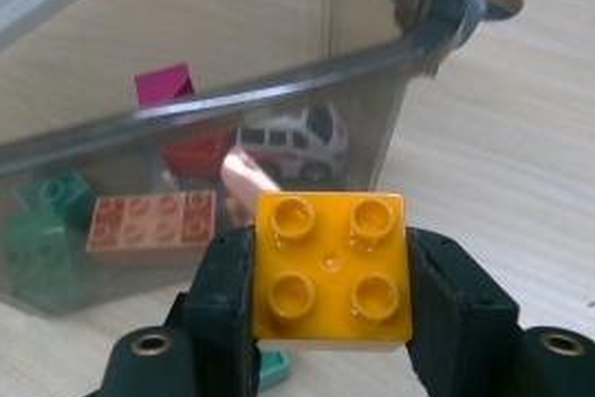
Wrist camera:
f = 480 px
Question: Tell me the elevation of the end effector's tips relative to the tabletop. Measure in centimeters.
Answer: 13

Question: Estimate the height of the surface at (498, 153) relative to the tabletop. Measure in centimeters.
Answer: 0

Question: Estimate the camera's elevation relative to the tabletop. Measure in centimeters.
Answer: 23

